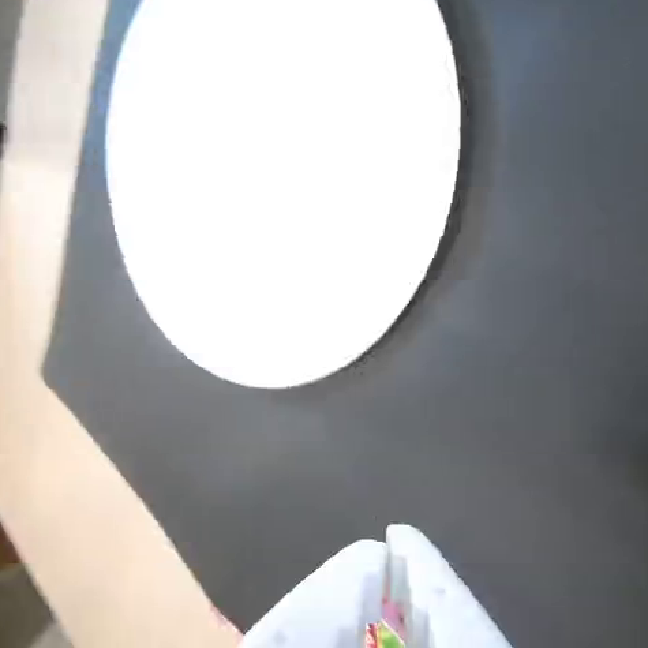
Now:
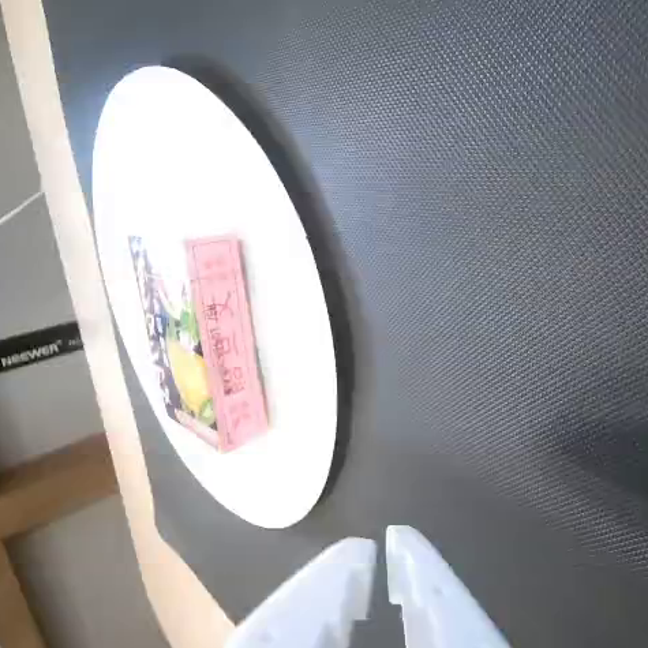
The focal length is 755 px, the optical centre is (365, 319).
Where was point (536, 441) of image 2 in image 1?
[634, 313]
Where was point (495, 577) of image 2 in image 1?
[535, 427]
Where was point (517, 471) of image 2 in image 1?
[604, 334]
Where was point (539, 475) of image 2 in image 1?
[624, 342]
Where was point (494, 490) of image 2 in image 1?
[573, 346]
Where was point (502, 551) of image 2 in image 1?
[555, 403]
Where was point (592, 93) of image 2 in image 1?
out of view
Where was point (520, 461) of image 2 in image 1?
[611, 327]
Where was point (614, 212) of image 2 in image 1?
out of view
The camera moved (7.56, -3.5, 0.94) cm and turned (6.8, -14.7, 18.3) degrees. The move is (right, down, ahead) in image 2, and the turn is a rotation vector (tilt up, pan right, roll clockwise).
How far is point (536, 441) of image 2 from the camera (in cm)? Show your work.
In image 1: (634, 313)
Lens distortion: too large to triangulate
Depth by eye ≈ 14.8 cm
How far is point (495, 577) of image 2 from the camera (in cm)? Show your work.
In image 1: (535, 427)
Lens distortion: too large to triangulate
Depth by eye ≈ 17.2 cm
